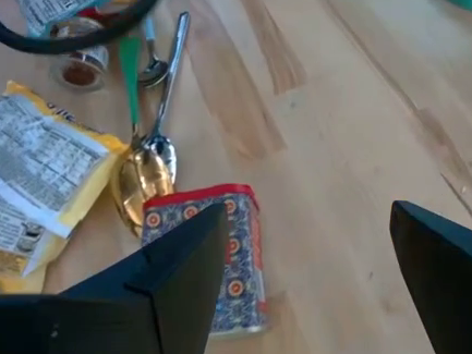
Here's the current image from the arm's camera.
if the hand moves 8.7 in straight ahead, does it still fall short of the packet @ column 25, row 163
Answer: No
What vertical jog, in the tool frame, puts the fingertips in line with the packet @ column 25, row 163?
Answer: Down by 1.1 in
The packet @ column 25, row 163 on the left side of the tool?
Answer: Yes
